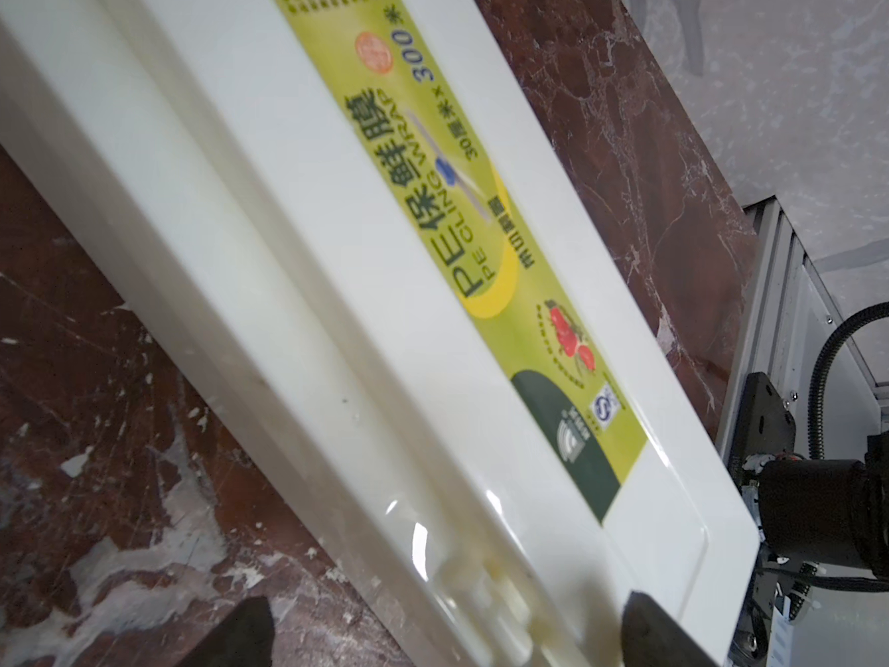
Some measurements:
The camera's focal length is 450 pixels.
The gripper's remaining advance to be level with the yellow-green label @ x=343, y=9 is 5.3 cm.
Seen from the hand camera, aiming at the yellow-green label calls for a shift up.
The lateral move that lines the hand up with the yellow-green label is 2.1 cm to the left.
